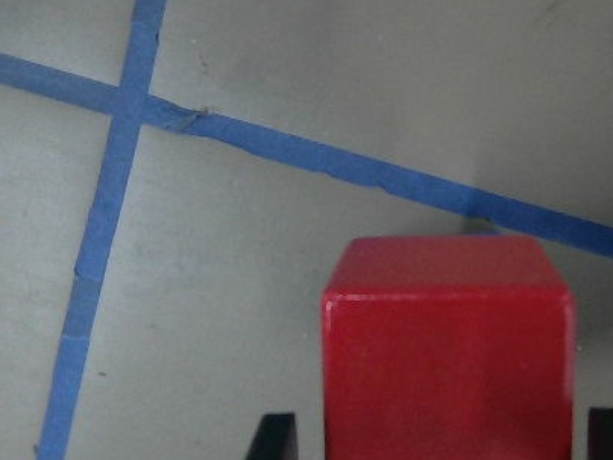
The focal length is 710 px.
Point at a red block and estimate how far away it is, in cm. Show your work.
Pixel: (448, 333)
Edges: (325, 378), (571, 378)
Span in the image = 571 - 325 = 246 px
Physical span ≈ 4.6 cm
Distance from the camera = focal length * physical span / span in the image = 710 * 4.6 / 246 = 13.3 cm
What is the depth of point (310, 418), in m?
0.245
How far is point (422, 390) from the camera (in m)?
0.134
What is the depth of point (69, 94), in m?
0.233
